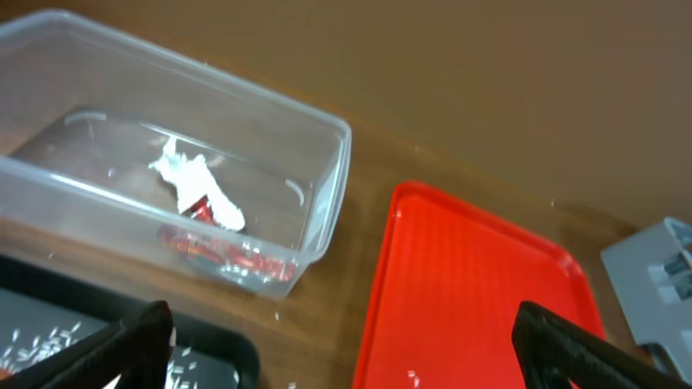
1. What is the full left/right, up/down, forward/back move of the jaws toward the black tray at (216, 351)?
left by 3.9 inches, down by 6.0 inches and forward by 4.5 inches
